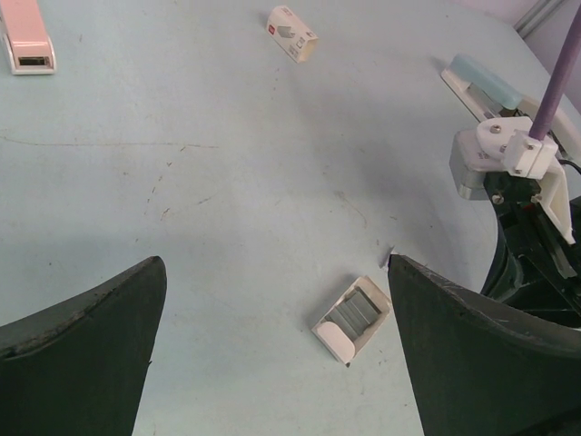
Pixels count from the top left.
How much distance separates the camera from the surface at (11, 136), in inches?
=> about 10in
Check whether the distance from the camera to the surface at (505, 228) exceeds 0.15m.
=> yes
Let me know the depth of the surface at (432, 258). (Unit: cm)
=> about 35cm
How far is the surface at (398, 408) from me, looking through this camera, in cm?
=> about 26cm
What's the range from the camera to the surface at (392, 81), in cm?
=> about 48cm
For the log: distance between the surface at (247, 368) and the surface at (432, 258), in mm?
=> about 201mm
